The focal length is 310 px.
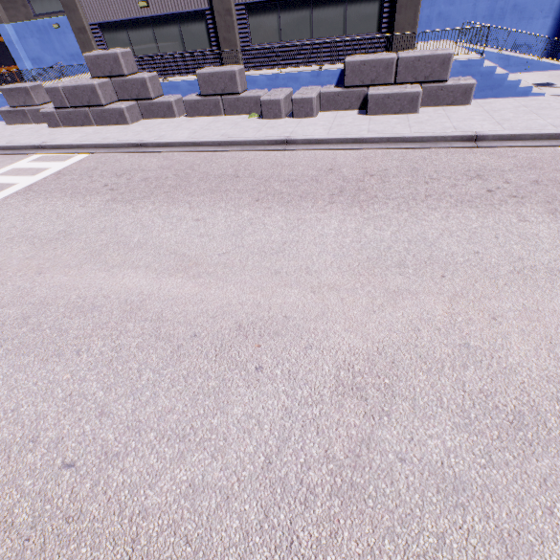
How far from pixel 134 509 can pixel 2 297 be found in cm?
502

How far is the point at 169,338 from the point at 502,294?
501cm

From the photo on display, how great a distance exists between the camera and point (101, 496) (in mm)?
3088

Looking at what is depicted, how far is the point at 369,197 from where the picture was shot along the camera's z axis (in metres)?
7.31

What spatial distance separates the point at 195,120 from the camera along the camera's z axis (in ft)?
47.1

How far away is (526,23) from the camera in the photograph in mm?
17398

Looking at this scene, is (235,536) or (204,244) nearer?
(235,536)

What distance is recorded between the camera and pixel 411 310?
4.47m

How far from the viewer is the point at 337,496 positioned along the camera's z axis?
9.36 feet

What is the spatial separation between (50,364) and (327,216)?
5582 millimetres

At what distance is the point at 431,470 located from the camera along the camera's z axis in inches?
115

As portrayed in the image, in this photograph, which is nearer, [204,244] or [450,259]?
[450,259]

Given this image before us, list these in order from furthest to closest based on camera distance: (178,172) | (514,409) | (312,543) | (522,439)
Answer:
(178,172)
(514,409)
(522,439)
(312,543)

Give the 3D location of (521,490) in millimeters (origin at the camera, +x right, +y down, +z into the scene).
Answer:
(2182, 1900, 2721)

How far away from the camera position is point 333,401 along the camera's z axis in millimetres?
3552

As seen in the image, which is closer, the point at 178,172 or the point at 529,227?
the point at 529,227

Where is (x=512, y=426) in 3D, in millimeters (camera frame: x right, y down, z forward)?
(2422, 1521, 3129)

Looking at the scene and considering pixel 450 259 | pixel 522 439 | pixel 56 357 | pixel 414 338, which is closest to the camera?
pixel 522 439

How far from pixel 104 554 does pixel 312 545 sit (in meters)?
1.81

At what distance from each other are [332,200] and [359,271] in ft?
9.09

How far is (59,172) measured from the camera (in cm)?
1111

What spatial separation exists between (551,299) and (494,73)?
12067mm

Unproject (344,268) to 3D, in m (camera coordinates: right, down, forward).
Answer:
(1.14, -0.21, 5.37)
